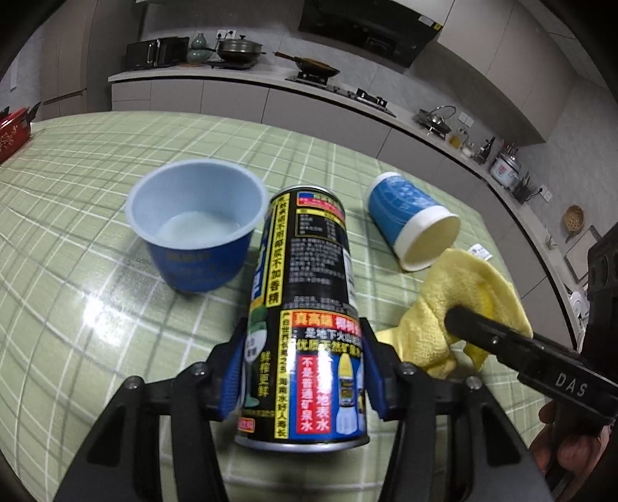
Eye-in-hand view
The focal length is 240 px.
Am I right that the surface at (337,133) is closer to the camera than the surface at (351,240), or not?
No
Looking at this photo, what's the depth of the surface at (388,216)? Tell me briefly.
Looks like 19.7 cm.
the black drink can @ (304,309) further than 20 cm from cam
No
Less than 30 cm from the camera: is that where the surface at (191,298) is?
Yes
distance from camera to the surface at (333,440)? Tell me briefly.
6.1 cm.
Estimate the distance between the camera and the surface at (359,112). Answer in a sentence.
The surface at (359,112) sits about 118.1 cm away.
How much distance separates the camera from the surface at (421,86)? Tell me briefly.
Estimated at 131.1 cm.
